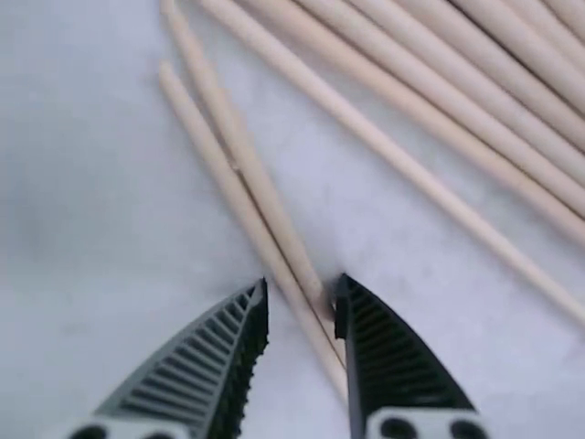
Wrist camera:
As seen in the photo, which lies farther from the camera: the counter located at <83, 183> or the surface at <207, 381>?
the counter located at <83, 183>
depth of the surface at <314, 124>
122 millimeters
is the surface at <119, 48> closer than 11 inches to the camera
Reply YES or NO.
YES
